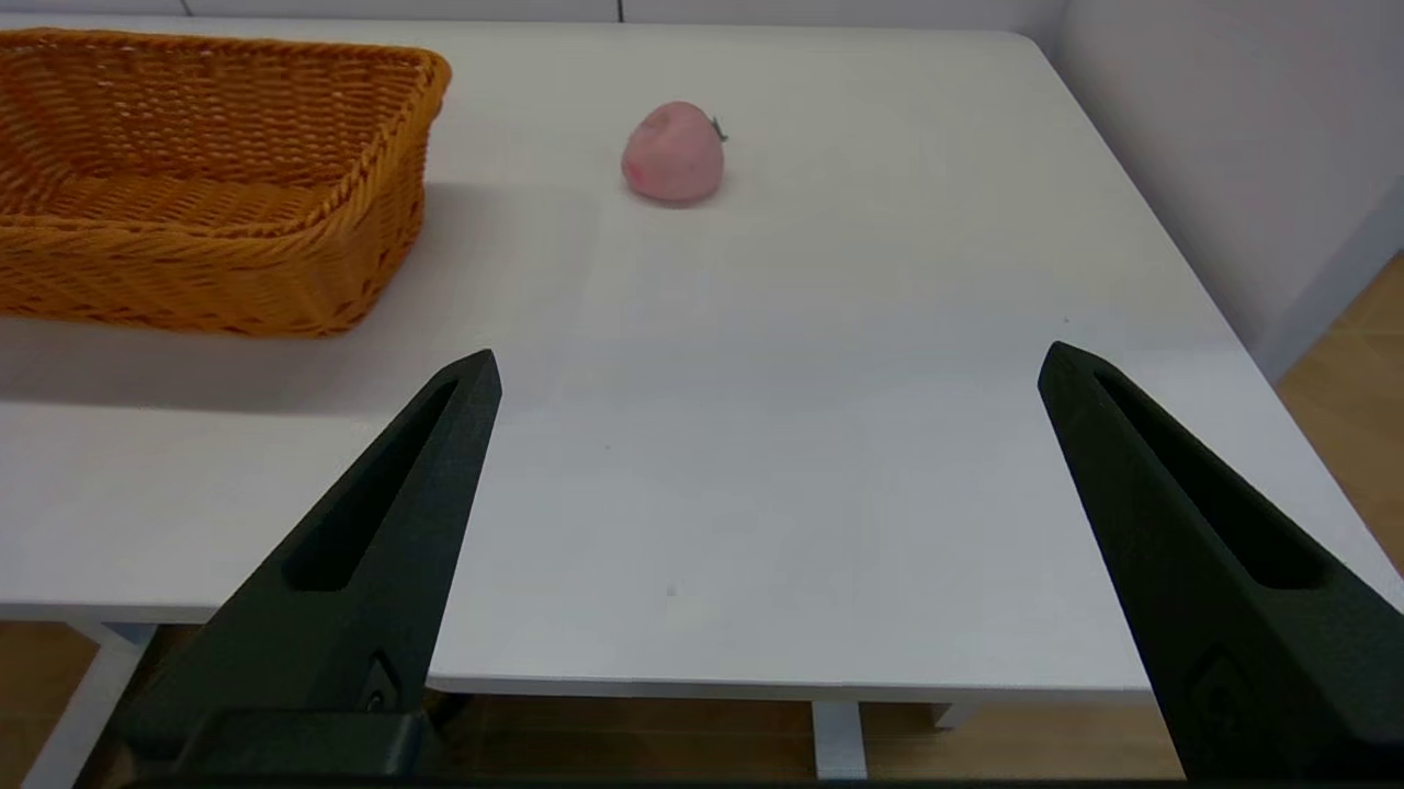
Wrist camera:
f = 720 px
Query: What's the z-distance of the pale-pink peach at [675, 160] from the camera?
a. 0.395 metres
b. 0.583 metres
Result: a. 0.395 metres
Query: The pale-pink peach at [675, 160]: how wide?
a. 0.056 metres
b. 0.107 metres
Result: a. 0.056 metres
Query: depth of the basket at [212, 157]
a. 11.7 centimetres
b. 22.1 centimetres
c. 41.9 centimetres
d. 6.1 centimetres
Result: c. 41.9 centimetres
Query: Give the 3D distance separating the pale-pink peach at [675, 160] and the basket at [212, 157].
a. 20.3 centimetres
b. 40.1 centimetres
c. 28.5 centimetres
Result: c. 28.5 centimetres
